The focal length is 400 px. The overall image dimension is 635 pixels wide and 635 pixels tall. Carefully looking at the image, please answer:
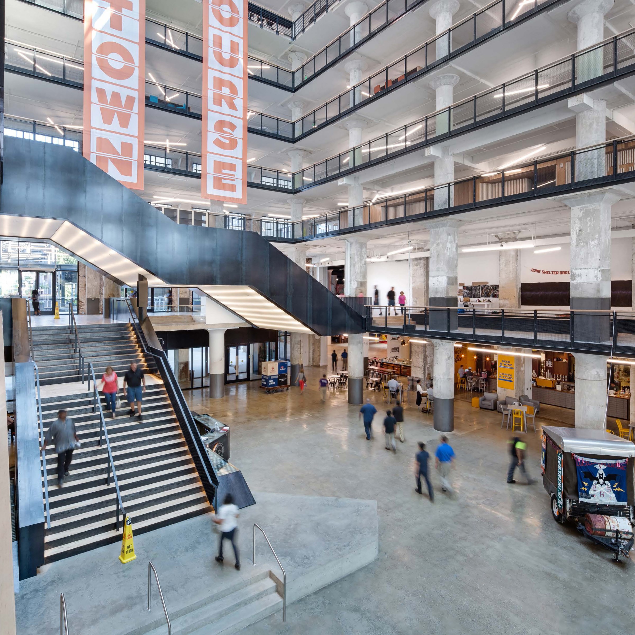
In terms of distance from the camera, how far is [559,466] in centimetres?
867

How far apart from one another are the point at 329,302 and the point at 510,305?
9.86 m

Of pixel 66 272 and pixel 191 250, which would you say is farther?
pixel 66 272

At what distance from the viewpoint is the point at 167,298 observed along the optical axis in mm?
26000

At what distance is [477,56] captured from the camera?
46.4ft

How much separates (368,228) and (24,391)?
13792 millimetres

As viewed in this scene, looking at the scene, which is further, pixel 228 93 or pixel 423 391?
pixel 423 391

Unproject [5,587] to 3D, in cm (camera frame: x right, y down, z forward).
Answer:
(-193, 167, 249)

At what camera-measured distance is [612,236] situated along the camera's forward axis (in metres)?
15.4

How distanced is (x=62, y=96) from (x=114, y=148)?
6774 mm

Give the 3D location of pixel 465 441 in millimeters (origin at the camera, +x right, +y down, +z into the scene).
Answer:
(5229, 4380, 14227)

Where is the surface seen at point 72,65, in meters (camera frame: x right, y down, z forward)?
(-10.18, -10.45, 16.75)

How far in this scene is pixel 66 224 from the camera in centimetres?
1147

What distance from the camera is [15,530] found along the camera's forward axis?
25.1 feet

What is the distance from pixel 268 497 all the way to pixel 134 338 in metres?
7.98

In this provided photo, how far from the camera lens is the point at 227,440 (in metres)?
12.0

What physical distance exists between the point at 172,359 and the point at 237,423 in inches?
367

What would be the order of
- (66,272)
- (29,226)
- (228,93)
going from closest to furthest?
1. (29,226)
2. (228,93)
3. (66,272)

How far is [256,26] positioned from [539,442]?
877 inches

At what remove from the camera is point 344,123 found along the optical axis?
19.3m

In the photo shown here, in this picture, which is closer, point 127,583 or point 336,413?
point 127,583

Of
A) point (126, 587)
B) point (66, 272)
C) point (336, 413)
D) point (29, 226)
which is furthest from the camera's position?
point (66, 272)

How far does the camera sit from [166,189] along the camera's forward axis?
22203mm
